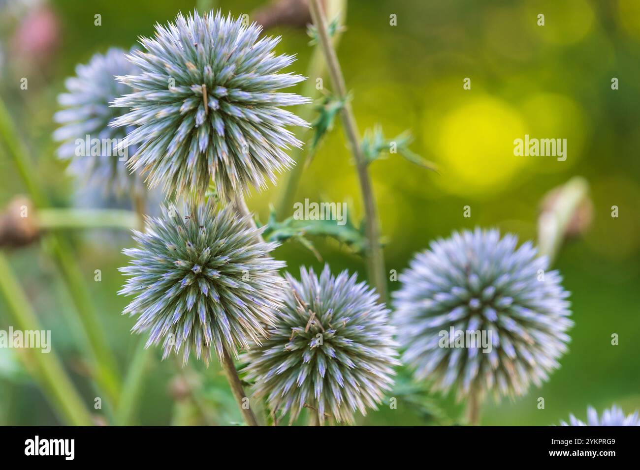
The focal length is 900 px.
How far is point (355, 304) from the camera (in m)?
0.19
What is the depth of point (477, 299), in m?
0.22
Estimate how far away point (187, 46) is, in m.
0.18
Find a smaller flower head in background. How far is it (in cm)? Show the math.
Location: (482, 307)
Opposite edges: (400, 287), (566, 342)
Span in the image = sqrt((566 - 400)^2 + (342 - 287)^2) = 175 px
Real span: about 4.2 cm
Depth = focal length * real span / span in the image = 900 * 4.2 / 175 = 21.6 cm
